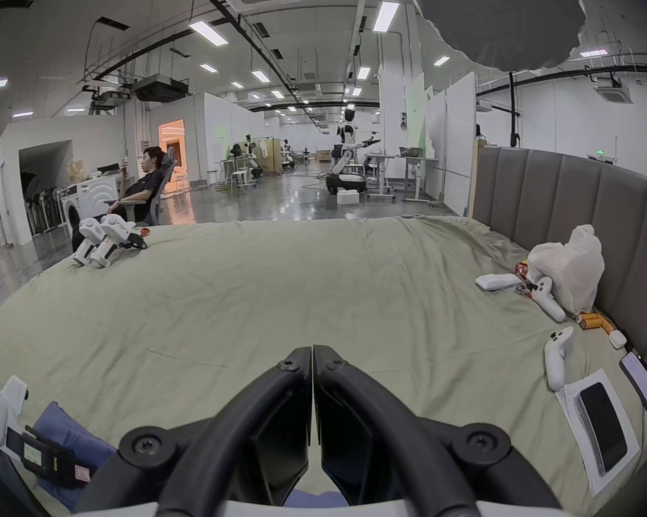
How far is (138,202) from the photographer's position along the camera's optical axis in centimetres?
131.3

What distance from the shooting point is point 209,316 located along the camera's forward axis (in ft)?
1.388

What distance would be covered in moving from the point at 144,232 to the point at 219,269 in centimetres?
66.0

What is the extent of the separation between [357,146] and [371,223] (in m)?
3.270

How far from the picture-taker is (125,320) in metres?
0.379

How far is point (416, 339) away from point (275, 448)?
351 millimetres

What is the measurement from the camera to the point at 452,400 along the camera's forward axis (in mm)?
249

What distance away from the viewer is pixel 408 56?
4178 millimetres

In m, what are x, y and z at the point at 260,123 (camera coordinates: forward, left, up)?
(6.415, 1.976, 4.230)

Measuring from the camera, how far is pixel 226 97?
5.804m

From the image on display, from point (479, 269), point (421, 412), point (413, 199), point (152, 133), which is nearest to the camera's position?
point (421, 412)

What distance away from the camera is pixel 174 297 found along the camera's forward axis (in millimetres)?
473

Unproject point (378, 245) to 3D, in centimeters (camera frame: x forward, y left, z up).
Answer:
(72.9, -17.4, 4.0)

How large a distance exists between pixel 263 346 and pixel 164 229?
97.0 cm

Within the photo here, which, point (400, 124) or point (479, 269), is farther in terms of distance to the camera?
point (400, 124)

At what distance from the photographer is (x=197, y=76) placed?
508.1 centimetres

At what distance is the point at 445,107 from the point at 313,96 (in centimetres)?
511.0

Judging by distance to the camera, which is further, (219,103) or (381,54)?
(219,103)

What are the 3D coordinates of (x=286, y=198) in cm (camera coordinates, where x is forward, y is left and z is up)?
(408.8, 67.1, 107.7)

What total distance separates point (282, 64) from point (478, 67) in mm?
6272

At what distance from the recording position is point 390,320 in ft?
1.349

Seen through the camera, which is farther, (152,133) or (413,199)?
(152,133)

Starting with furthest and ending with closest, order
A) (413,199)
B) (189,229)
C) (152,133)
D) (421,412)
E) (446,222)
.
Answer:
(152,133), (413,199), (189,229), (446,222), (421,412)
